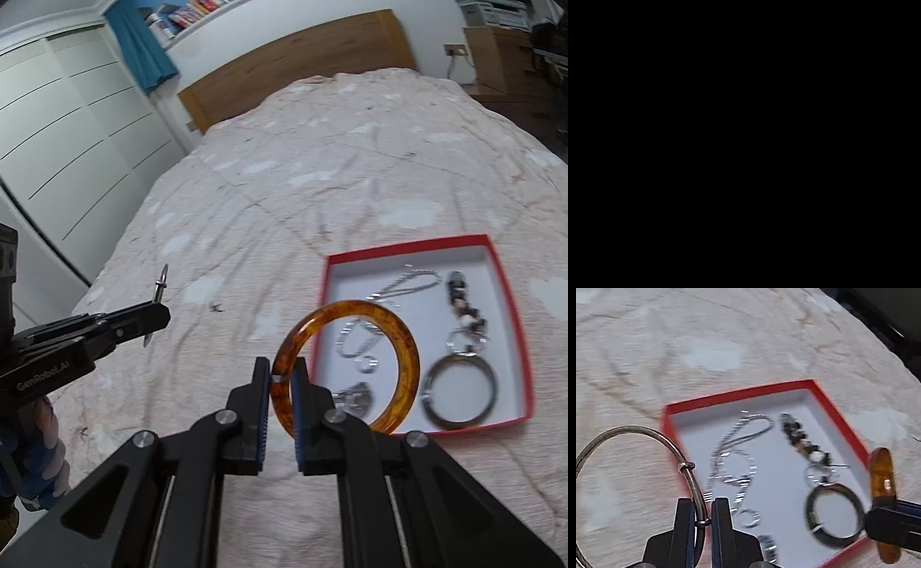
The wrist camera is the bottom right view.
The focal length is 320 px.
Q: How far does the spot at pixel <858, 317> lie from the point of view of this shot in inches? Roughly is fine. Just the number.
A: 46
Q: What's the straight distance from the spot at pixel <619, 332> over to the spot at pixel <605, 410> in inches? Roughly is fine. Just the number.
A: 6
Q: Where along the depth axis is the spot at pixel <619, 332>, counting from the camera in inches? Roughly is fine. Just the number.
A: 16
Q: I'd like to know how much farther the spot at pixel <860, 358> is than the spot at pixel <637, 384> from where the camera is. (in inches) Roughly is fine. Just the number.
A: 7
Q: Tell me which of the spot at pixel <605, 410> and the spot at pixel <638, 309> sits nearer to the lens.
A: spot at pixel <605, 410>
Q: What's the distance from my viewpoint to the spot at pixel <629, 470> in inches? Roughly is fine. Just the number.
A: 11
